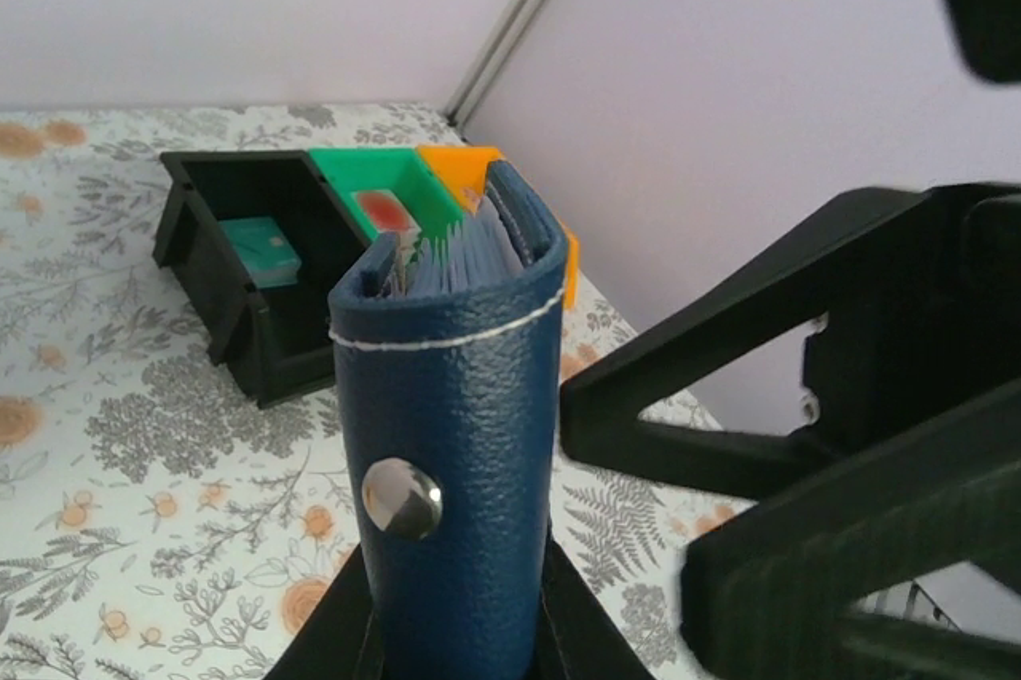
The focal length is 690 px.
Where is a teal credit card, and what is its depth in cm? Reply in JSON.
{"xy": [270, 259], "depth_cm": 53.5}
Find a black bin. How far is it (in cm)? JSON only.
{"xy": [265, 323], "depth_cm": 42.6}
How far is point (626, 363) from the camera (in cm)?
11.9
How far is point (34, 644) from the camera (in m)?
0.323
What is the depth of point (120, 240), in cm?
49.9
